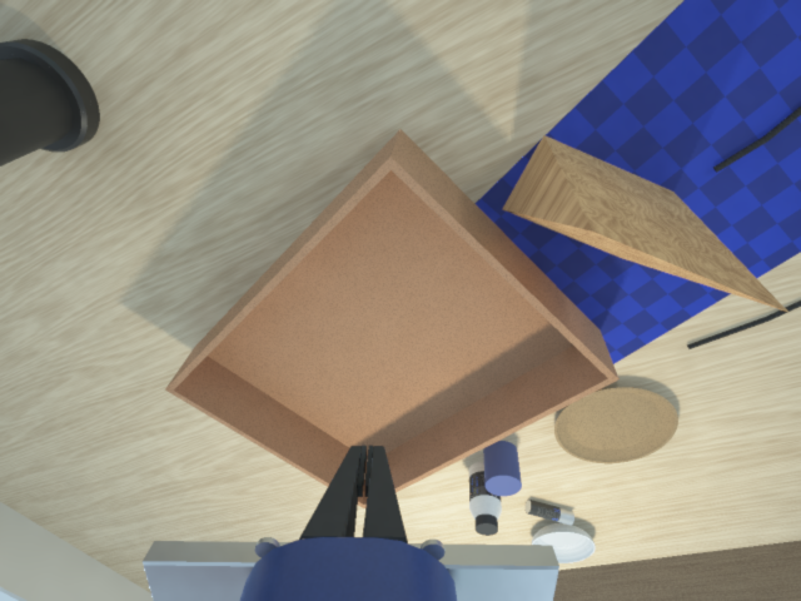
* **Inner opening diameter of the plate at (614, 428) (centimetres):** 13.7 centimeters
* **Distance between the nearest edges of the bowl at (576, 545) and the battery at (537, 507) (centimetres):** 0.8 centimeters
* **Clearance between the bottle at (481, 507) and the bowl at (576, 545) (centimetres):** 13.1 centimeters
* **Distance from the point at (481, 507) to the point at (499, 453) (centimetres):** 7.5 centimeters
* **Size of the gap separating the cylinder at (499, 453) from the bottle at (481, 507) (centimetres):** 0.7 centimeters
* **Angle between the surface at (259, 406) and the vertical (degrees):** 0 deg
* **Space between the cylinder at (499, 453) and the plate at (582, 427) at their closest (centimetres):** 5.7 centimeters
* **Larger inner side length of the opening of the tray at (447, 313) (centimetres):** 36.4 centimeters
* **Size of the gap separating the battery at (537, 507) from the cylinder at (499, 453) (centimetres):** 9.4 centimeters
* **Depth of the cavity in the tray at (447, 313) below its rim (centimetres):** 6.6 centimeters
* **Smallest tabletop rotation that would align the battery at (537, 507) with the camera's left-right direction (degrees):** 16 deg
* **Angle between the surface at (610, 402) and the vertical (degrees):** 90 deg
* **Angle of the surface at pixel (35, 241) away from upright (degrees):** 90 deg
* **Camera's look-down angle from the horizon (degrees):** 54 deg
